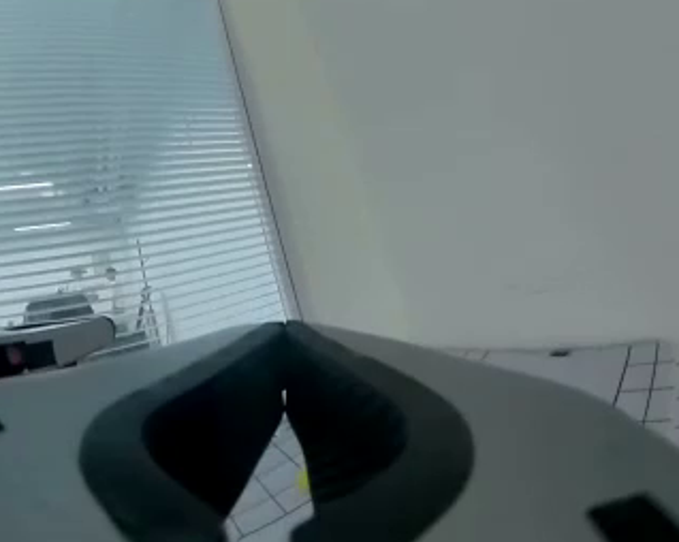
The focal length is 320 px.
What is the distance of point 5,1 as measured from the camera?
1.076 ft

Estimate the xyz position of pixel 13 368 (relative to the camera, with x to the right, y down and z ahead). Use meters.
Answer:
(-0.217, 0.087, 0.165)

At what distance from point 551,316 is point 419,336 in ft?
1.166

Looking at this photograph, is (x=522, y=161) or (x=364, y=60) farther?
(x=364, y=60)

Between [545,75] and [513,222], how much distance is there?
0.923ft

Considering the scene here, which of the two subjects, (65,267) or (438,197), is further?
(438,197)

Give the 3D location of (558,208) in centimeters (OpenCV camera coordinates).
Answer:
(40.1, -9.1, 54.2)

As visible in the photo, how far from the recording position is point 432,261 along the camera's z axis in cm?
79.3

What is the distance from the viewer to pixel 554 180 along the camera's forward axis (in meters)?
0.530

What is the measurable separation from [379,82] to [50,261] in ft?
2.737

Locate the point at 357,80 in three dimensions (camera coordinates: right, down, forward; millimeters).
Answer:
(62, -497, 754)

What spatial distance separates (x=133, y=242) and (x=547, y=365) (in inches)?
32.75

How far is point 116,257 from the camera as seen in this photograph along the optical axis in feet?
1.790

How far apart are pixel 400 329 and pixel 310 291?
1.007ft

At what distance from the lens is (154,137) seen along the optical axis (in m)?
0.586

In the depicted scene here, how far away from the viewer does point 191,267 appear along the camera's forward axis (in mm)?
637

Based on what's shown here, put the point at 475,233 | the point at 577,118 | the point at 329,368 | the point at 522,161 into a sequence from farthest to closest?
the point at 475,233 > the point at 522,161 > the point at 577,118 > the point at 329,368

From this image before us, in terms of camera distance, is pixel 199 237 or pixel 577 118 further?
pixel 199 237

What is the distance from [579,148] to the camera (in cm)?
47.5

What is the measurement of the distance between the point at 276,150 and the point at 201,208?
23.6 centimetres

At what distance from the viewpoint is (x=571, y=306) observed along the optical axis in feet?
1.922

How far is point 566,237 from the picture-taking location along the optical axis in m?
0.551

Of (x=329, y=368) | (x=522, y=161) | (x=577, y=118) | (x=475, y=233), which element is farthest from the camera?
(x=475, y=233)
